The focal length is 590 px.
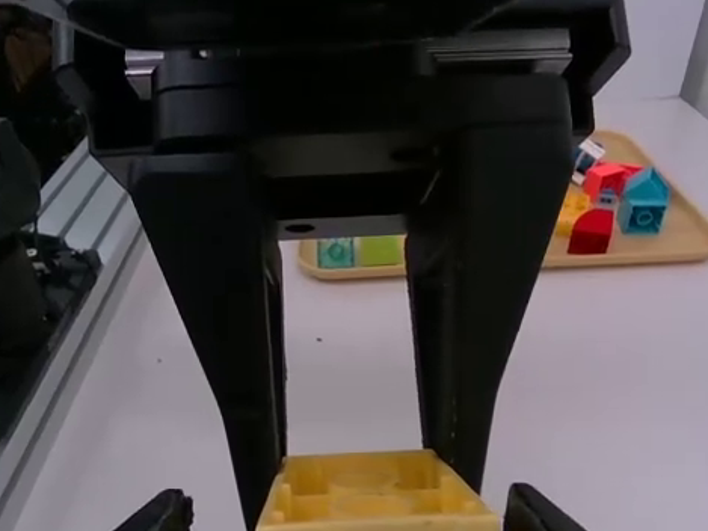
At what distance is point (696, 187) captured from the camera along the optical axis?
2.050 ft

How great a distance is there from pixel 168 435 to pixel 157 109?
1.111 feet

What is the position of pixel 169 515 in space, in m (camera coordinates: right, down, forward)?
(-0.026, 0.036, 0.082)

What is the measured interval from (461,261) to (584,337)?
1.262 ft

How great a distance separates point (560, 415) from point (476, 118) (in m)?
0.334

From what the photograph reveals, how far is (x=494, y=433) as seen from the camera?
0.376 m

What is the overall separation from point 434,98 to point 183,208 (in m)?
0.044

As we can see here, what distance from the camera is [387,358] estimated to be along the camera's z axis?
1.444ft

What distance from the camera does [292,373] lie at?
0.432 m

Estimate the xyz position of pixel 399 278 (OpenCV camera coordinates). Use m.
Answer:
(0.039, 0.012, 0.521)

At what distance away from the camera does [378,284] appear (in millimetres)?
516

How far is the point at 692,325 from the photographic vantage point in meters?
0.451

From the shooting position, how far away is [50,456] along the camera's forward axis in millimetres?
381

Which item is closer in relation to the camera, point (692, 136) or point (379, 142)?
point (379, 142)

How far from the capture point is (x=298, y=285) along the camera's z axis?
0.522 m

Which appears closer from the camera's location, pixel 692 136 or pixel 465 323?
pixel 465 323

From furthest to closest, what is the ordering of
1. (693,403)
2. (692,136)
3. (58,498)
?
(692,136) > (693,403) > (58,498)

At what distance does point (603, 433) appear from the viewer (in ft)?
1.218

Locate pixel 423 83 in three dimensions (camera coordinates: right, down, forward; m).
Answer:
(0.011, -0.030, 0.099)

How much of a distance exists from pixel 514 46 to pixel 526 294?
1.71 inches

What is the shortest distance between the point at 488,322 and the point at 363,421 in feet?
1.004

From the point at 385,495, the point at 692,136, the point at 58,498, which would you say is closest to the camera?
the point at 385,495

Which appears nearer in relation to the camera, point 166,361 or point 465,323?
point 465,323
